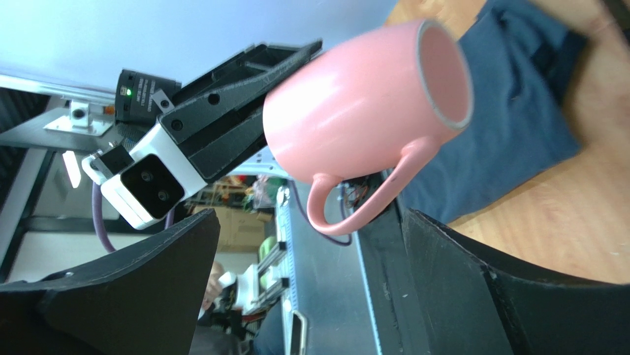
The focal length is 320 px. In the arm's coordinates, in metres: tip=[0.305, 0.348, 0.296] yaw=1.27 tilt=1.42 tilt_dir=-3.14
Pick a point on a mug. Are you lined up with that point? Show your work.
Mug: at (355, 118)
Spot straight below the gripper: (605, 246)
Gap right in the picture ≈ 0.016 m (measured in the arm's xy plane; from this camera angle, the point appears left of the landing spot)
Gap up in the picture ≈ 0.047 m
Picture right, in the arm's axes = (cos(yaw), sin(yaw)) = (cos(1.27), sin(1.27)) = (0.296, 0.955)
Picture up, in the arm's axes = (-sin(yaw), cos(yaw)) = (-0.955, 0.296)
Move = gap right × picture right + gap up × picture up = 0.016 × (0.296, 0.955) + 0.047 × (-0.955, 0.296) = (-0.040, 0.029) m
Target = tip + move = (0.305, 0.348) + (-0.040, 0.029) = (0.265, 0.377) m
Length of the move = √((-0.040)² + 0.029²) = 0.049 m
Lined up (within 0.02 m)? 0.049 ≥ 0.02, so no
